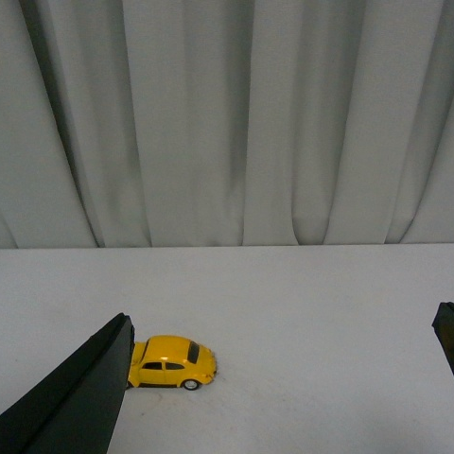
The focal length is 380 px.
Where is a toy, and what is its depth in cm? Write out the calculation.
Location: (166, 361)
Edges: (171, 386), (173, 336)
Size in pixels = sqrt((173 - 171)^2 + (386 - 336)^2) = 50 px
Real size: about 4.9 cm
Distance from the camera = focal length * real size / size in pixels = 380 * 4.9 / 50 = 37.2 cm
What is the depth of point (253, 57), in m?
0.42
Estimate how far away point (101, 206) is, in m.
0.55
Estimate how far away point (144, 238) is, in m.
0.59
